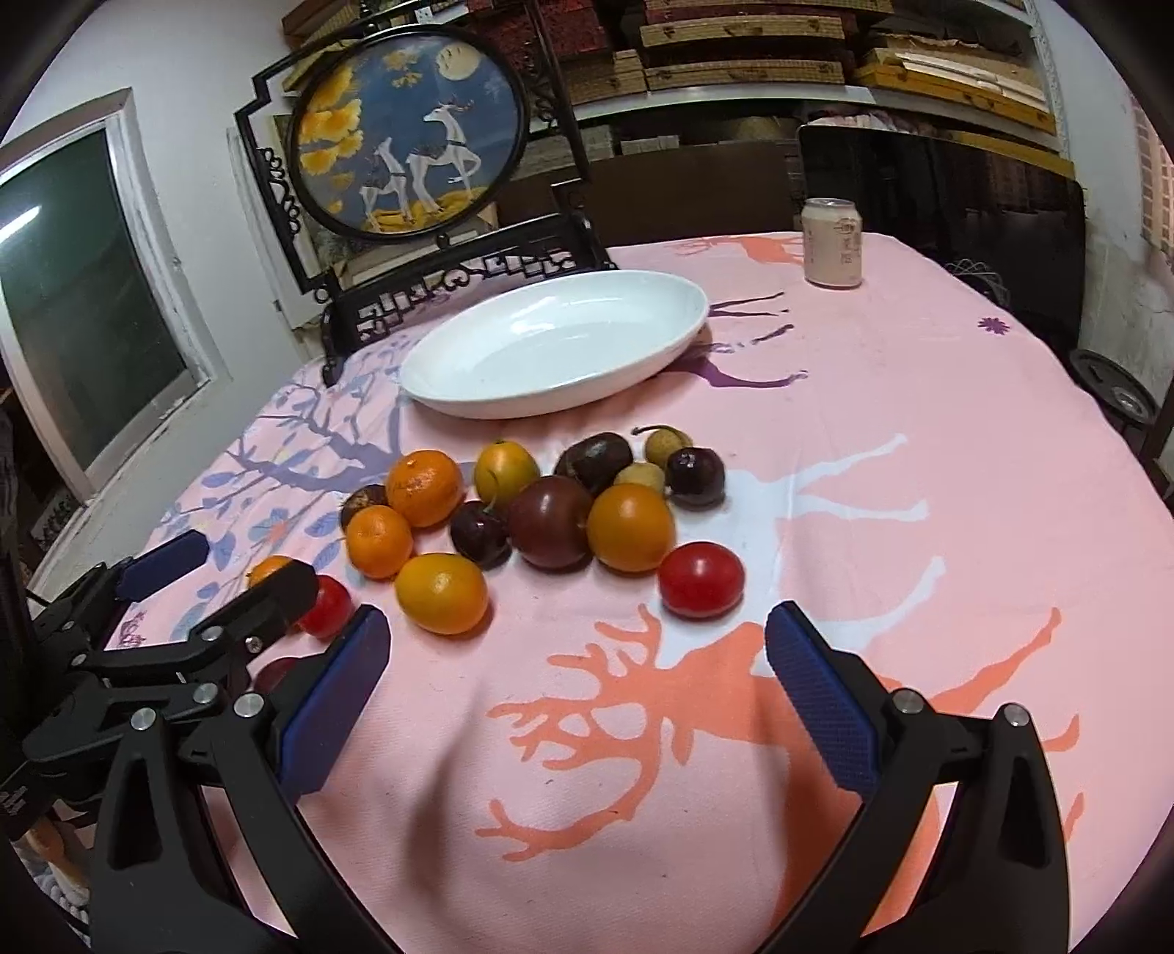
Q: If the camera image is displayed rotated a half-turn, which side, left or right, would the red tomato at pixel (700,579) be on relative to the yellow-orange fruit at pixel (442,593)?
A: Left.
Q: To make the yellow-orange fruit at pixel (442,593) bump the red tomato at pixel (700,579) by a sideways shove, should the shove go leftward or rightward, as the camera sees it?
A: Rightward.
